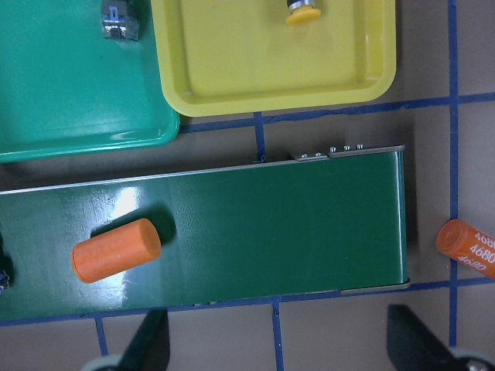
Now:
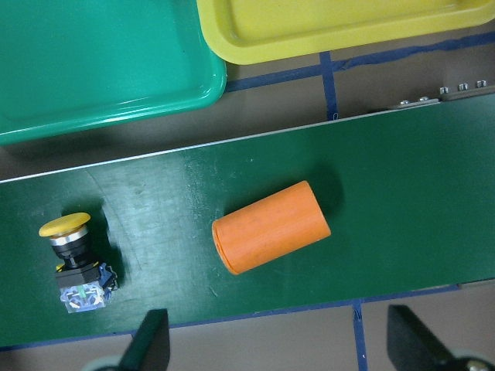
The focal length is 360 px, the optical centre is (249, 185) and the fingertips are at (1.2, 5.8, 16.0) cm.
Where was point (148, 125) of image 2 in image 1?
[117, 156]
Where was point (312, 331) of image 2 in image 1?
[240, 323]
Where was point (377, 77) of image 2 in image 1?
[296, 131]
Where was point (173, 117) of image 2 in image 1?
[136, 151]
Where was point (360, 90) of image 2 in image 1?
[282, 139]
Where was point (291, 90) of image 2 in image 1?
[230, 136]
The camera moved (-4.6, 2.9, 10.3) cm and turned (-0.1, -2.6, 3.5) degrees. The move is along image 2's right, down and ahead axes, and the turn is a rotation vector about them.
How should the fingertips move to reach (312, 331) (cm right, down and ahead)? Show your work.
In image 1: (240, 323)
Lens distortion: small
With the camera's turn undone = (240, 323) rotated by (0.1, 2.6, -3.5) degrees = (265, 322)
Shift in x = 265 - 312 = -47 px
Pixels from centre = 265 - 249 = 16 px
Depth = (focal length · move right - pixels from centre · move ahead) / shift = (360 · (-4.6) - 16 · 10.3) / (-47) = (-1656 - 164.8) / (-47) = -1820.8 / (-47) = 38.7 cm
Right of the camera ≈ 6.9 cm
Down from the camera ≈ 15.8 cm
From the fingertips = (right, down, depth) - fingertips = (6.9, 15.8, 38.7) - (1.2, 5.8, 16.0) = (5.7, 10.0, 22.7) cm
Would closing now pinch that exact spot? no
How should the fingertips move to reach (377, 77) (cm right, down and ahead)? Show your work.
In image 1: (296, 131)
Lens distortion: small
With the camera's turn undone = (296, 131) rotated by (0.1, 2.6, -3.5) degrees = (309, 127)
Shift in x = 309 - 377 = -68 px
Pixels from centre = 309 - 249 = 60 px
Depth = (focal length · move right - pixels from centre · move ahead) / shift = (360 · (-4.6) - 60 · 10.3) / (-68) = (-1656 - 618) / (-68) = -2274 / (-68) = 33.4 cm
Right of the camera = (x - centre x) · depth / focal length = (377 - 249) · 33.4 / 360 = 11.9 cm
Down from the camera = (y - centre y) · depth / focal length = (77 - 185) · 33.4 / 360 = -10.0 cm
From the fingertips = (right, down, depth) - fingertips = (11.9, -10.0, 33.4) - (1.2, 5.8, 16.0) = (10.7, -15.8, 17.4) cm
Would closing now pinch that exact spot? no
